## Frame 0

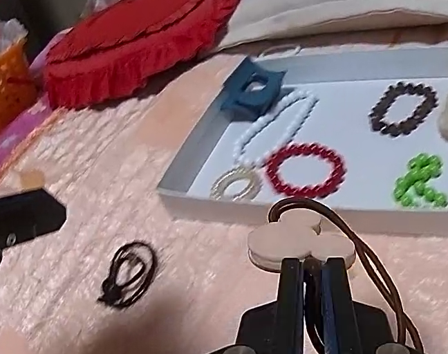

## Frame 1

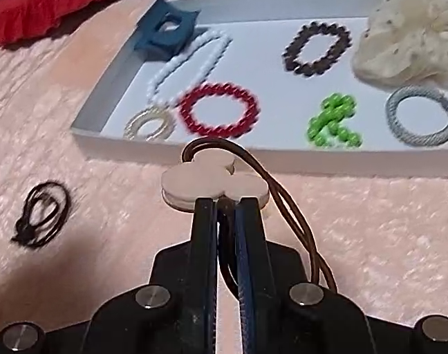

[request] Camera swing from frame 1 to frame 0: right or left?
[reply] Left
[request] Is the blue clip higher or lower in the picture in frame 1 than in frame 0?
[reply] Higher
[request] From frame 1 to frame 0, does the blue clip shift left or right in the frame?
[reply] Right
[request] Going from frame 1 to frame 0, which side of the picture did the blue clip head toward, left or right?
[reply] Right
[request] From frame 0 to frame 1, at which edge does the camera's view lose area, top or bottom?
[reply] Top
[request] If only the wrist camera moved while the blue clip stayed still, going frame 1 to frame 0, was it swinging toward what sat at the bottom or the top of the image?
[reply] The top
